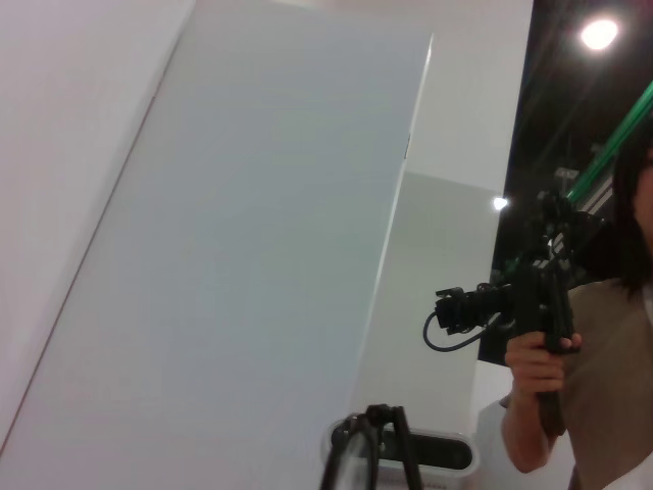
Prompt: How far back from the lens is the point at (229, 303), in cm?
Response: 79.5cm

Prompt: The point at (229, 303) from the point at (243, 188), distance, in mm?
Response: 169mm

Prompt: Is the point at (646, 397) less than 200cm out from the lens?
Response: yes

